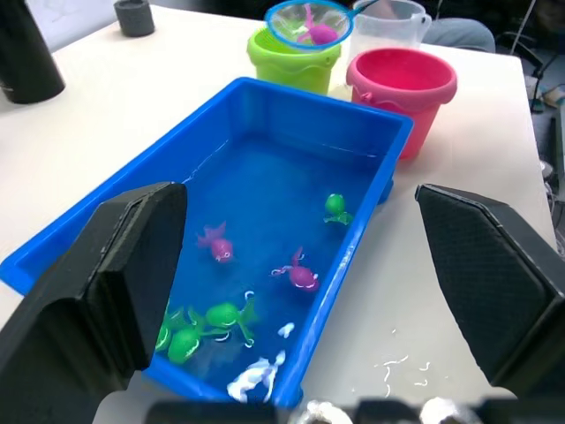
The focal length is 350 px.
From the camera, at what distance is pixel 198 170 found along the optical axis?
0.356 metres

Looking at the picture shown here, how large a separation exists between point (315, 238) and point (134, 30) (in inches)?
23.89

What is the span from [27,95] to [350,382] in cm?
56.7

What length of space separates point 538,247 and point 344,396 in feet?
0.636

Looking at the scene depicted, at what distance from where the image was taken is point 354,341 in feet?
0.808

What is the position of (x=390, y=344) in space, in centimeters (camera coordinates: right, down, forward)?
(7.7, 9.5, 24.6)

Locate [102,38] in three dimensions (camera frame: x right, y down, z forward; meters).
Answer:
(-0.361, -0.347, 0.692)

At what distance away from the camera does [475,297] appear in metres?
0.074

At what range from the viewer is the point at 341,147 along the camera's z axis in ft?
1.173

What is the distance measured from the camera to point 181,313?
0.827ft

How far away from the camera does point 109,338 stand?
0.200ft

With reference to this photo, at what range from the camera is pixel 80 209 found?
0.250 meters

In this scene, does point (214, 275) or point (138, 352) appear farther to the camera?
point (214, 275)

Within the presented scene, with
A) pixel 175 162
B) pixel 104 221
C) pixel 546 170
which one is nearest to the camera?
pixel 104 221

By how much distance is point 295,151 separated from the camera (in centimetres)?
39.0

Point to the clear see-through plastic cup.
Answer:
(388, 23)

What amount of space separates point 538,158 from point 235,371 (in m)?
0.415

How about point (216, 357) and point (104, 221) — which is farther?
point (216, 357)
